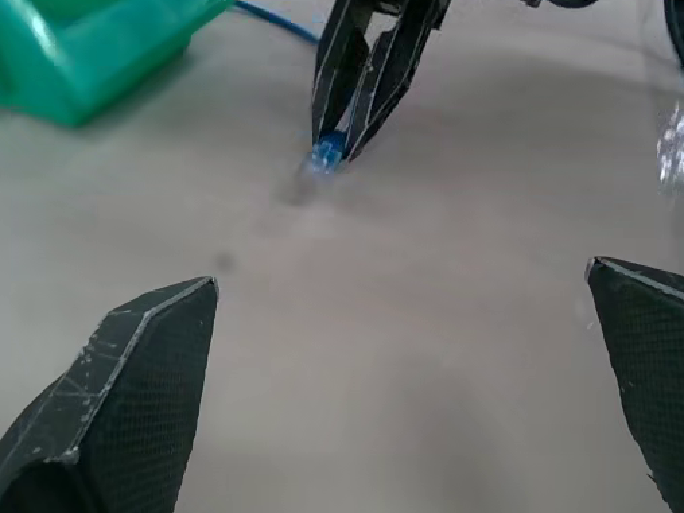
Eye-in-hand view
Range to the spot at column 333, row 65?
Approximately 9.0 in.
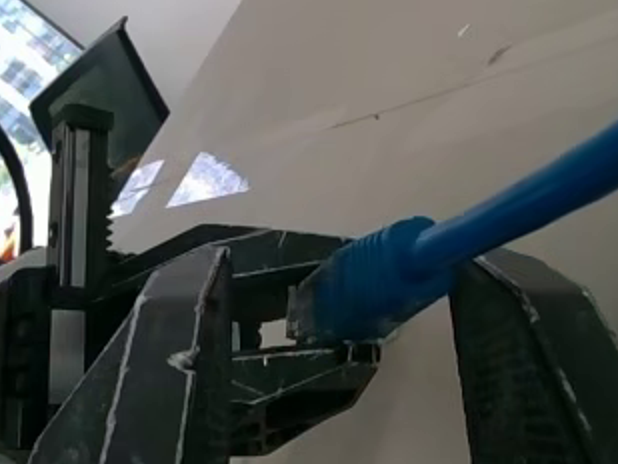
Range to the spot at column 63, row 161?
Approximately 7.2 in.
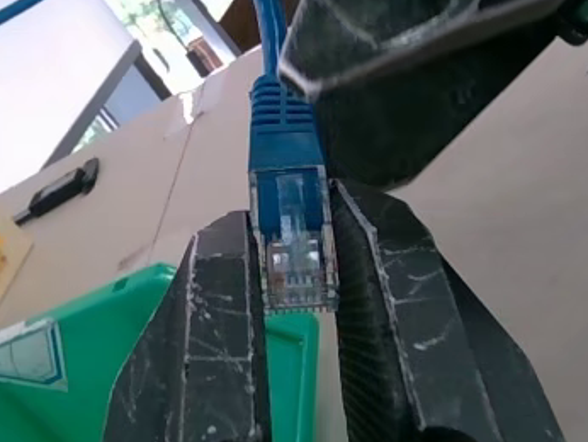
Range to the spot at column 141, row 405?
Approximately 2.4 in.
